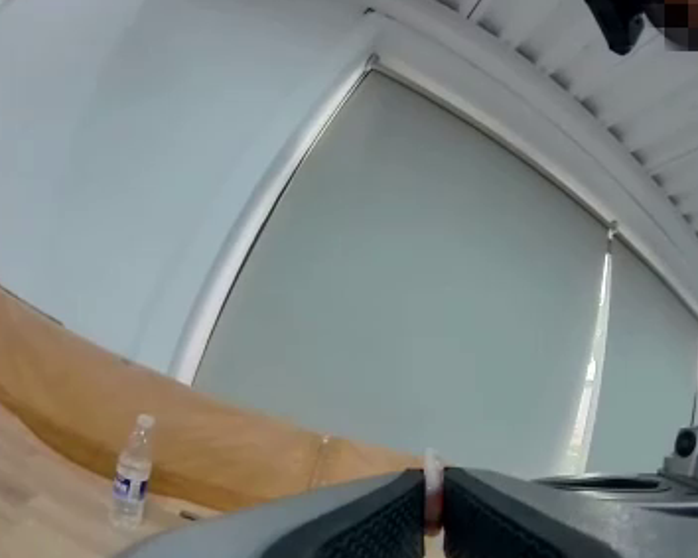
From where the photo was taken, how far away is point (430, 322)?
1099mm

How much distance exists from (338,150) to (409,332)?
0.79m

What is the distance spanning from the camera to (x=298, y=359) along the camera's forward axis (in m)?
0.97

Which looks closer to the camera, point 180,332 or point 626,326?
point 180,332

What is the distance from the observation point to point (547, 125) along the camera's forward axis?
51.92 inches

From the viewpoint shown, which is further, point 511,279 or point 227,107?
point 511,279

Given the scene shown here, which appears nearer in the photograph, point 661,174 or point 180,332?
point 180,332

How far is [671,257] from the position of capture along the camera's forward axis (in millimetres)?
1414

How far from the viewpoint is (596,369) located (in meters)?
1.19

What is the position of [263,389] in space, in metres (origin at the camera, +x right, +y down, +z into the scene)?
(-0.283, 0.338, 0.927)

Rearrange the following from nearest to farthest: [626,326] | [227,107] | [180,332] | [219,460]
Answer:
[219,460]
[180,332]
[227,107]
[626,326]

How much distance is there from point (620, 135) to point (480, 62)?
3.250 ft

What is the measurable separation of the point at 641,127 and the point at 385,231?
1.68m

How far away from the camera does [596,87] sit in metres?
1.16

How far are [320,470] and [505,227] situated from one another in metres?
1.28

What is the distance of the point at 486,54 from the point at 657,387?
2.40 meters

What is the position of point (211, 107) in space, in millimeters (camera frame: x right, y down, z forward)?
(-484, -579, 983)

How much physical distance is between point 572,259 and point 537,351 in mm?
632

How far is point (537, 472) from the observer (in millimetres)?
994

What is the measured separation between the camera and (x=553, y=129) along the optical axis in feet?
4.33

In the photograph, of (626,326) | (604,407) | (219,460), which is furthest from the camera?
(626,326)

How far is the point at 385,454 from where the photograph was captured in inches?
29.42

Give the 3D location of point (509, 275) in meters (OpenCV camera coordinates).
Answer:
(0.725, -0.036, 1.232)
